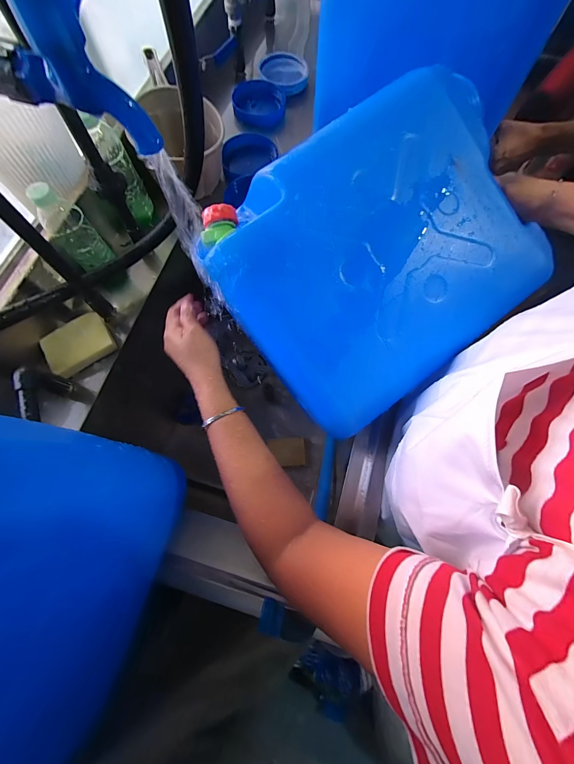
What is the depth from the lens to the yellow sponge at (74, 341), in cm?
49.3
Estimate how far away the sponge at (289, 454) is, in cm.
79.9
